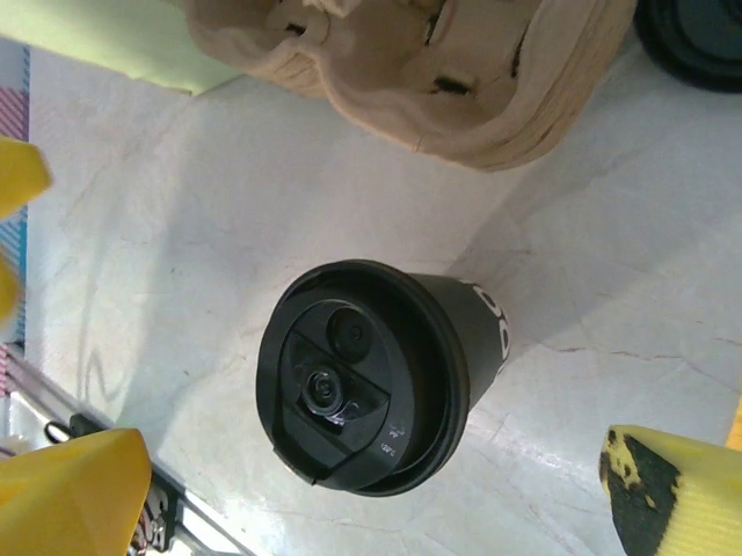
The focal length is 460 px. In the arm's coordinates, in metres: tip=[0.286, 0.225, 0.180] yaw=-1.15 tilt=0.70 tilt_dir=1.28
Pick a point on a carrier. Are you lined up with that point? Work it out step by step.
Carrier: pixel (442, 70)
Going straight down, the gripper lands at: (481, 380)
Offset right in the picture ≈ -0.033 m
Offset up in the picture ≈ 0.127 m
Picture right, in the arm's axes = (cos(yaw), sin(yaw)) = (cos(-1.15), sin(-1.15)) = (0.408, -0.913)
Picture up, in the arm's axes = (-sin(yaw), cos(yaw)) = (0.913, 0.408)
Move = offset right × picture right + offset up × picture up = -0.033 × (0.408, -0.913) + 0.127 × (0.913, 0.408) = (0.102, 0.082) m
New position = tip + move = (0.286, 0.225) + (0.102, 0.082) = (0.388, 0.307) m
Length of the move = √(0.102² + 0.082²) = 0.131 m
Lined up (within 0.02 m)? 0.131 ≥ 0.02, so no
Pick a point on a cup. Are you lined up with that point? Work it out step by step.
Cup: pixel (371, 377)
Going straight down, the gripper lands at: (481, 380)
Offset right in the picture ≈ -0.031 m
Offset up in the picture ≈ 0.001 m
Picture right, in the arm's axes = (cos(yaw), sin(yaw)) = (cos(-1.15), sin(-1.15)) = (0.408, -0.913)
Picture up, in the arm's axes = (-sin(yaw), cos(yaw)) = (0.913, 0.408)
Move = offset right × picture right + offset up × picture up = -0.031 × (0.408, -0.913) + 0.001 × (0.913, 0.408) = (-0.012, 0.029) m
New position = tip + move = (0.286, 0.225) + (-0.012, 0.029) = (0.274, 0.254) m
Length of the move = √((-0.012)² + 0.029²) = 0.031 m
Lined up (within 0.02 m)? 0.031 ≥ 0.02, so no
